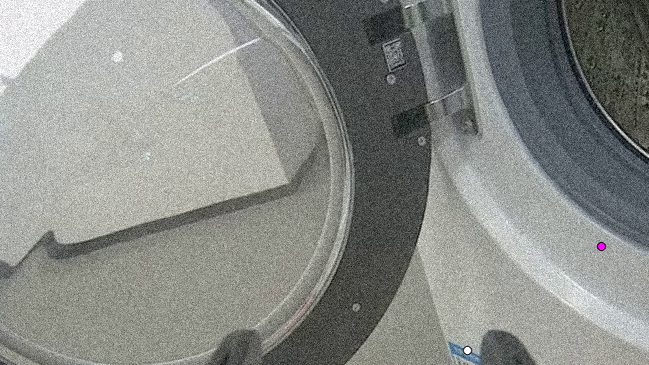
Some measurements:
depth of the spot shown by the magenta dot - 0.40 meters
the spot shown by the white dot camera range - 0.58 meters
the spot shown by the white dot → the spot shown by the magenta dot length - 0.23 meters
